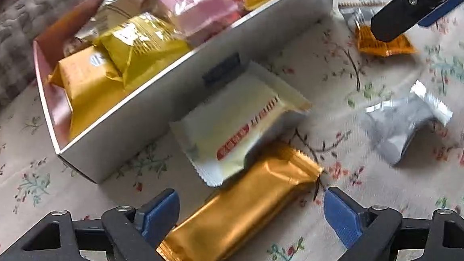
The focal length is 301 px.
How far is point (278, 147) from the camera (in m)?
0.186
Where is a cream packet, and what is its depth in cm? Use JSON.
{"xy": [240, 121], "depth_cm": 19.4}
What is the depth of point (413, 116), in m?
0.167
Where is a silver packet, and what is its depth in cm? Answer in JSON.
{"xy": [400, 124], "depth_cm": 16.9}
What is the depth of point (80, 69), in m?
0.207
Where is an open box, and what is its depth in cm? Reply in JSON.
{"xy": [155, 117], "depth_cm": 19.8}
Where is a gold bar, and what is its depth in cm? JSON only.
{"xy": [275, 185], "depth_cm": 17.0}
